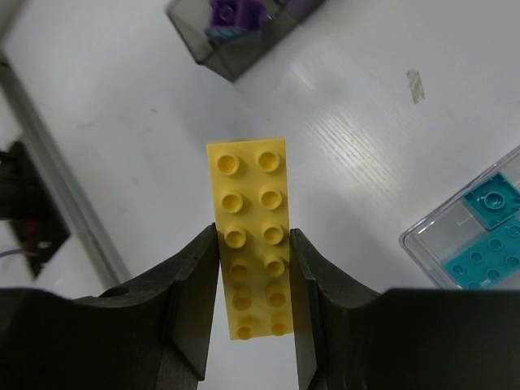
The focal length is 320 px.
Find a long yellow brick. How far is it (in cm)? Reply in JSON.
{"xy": [248, 204], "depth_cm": 13.9}
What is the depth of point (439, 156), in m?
0.272
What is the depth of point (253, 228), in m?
0.142
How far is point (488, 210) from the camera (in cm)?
23.8
